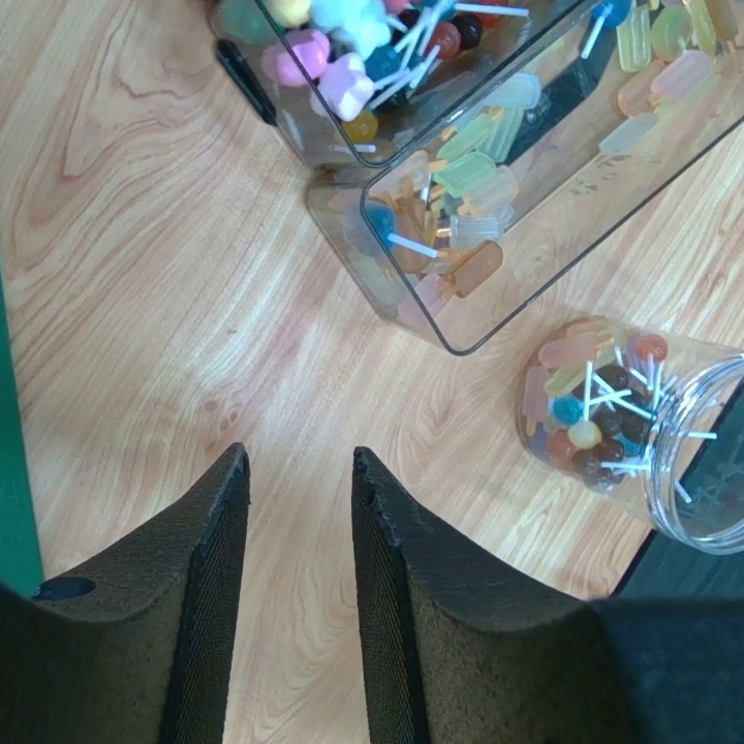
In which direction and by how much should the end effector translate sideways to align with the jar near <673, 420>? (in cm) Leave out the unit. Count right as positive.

14.5

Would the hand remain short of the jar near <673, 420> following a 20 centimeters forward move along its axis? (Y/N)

N

